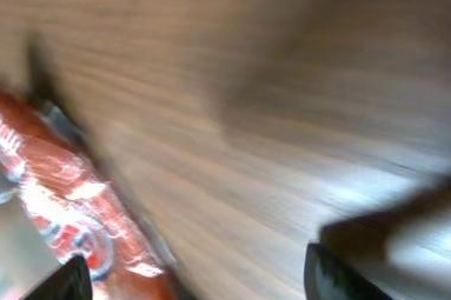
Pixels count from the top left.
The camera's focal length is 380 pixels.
Measured along the approach axis, the fingertips are short of the red snack packet seen at (131,265) by 56 mm.
Measured sideways from the fingers, the position of the red snack packet seen at (131,265) is 24 mm left.
